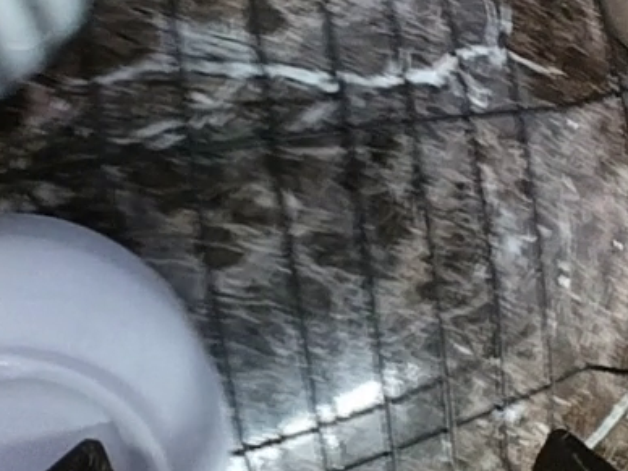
Behind pixel [411, 463], at a greater camera distance, sits pixel [612, 285], by 55 millimetres.
In camera coordinates, pixel [334, 97] has a depth of 202 millimetres.
For pixel [552, 190] versus pixel [420, 140], closer to the camera is pixel [420, 140].
In the real scene, pixel [88, 131] and pixel [334, 97] are separated by 90 millimetres, point to point.
Pixel [360, 154] lies at roughly 207 millimetres from the camera.
